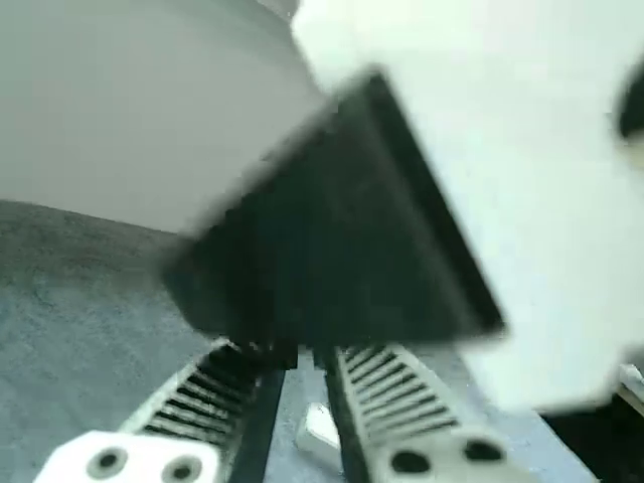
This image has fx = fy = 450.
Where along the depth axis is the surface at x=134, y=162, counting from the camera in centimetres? It's roughly 41 cm from the lens.
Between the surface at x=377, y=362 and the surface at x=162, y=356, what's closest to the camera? The surface at x=377, y=362 is nearer the lens.
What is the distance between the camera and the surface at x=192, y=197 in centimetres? Looks like 46 cm.
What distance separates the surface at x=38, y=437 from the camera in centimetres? It's roughly 26 cm from the lens.
